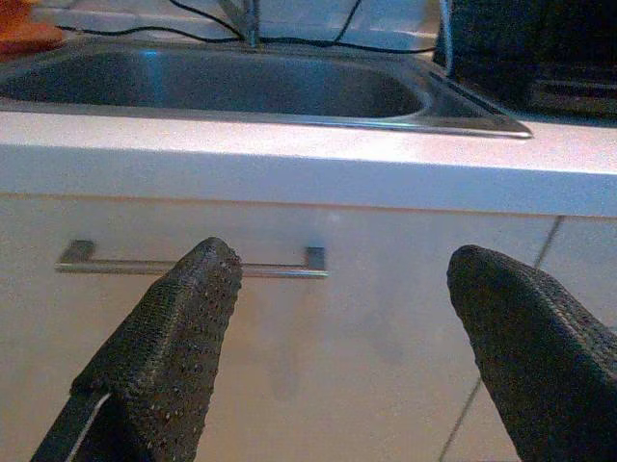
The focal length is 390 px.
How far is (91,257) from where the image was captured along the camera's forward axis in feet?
0.97

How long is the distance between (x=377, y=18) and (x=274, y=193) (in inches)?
21.71

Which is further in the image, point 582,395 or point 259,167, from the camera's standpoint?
point 259,167

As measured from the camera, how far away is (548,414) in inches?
2.53

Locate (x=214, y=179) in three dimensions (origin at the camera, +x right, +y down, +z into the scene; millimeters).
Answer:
(-64, -34, 257)

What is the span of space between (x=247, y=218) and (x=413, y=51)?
0.56m

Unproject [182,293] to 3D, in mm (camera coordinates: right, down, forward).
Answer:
(-24, 12, 74)

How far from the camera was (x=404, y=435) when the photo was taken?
0.46 metres

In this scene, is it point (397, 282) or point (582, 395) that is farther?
point (397, 282)

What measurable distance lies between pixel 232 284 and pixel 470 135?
284 millimetres

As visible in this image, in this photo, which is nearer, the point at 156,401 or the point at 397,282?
the point at 156,401

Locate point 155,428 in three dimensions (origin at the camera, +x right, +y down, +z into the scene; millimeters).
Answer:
(-24, 31, 60)

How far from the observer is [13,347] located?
35.0 centimetres

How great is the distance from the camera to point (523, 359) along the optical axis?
0.07 meters

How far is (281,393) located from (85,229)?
0.811 feet

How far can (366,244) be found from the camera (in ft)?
0.99

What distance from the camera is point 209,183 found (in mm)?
259

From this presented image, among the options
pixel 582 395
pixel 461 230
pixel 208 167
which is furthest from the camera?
pixel 461 230

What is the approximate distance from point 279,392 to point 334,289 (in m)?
0.15

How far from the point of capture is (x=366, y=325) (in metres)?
0.35

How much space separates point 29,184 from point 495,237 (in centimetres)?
33.6

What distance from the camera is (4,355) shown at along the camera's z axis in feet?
1.17

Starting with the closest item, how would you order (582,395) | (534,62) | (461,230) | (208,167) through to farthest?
(582,395) < (208,167) < (461,230) < (534,62)
